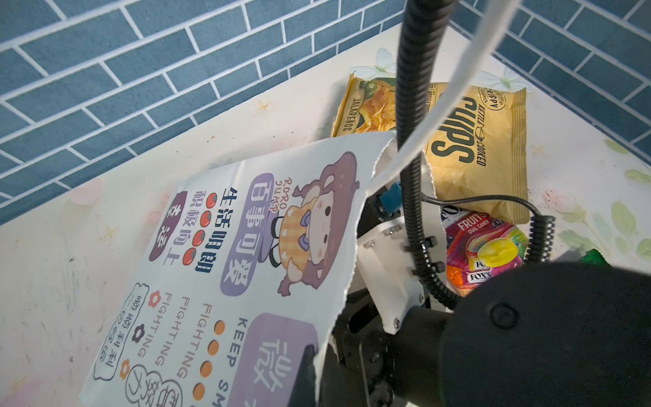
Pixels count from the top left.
camera to the white bracket at (384, 268) distance pls Depth: 14.8 cm.
Estimate depth: pixel (211, 300). Depth: 15.4 cm.
Find out if pixel (157, 335) is farther than 31 cm from the camera
(Y/N) N
How far is pixel (287, 60) away from the white bracket at (384, 268)? approx 47.0 cm
what is distance between pixel (488, 230) and pixel (498, 121) 16.0 cm or so.
Tell me how far into the scene pixel (298, 289) sits, measured from the camera. The camera is 11.0 cm from pixel (298, 289).
How far is it from pixel (451, 132) over to pixel (157, 335)? approx 38.7 cm
Which is closest to the camera between pixel (287, 60) and pixel (498, 121)? Closer: pixel (498, 121)
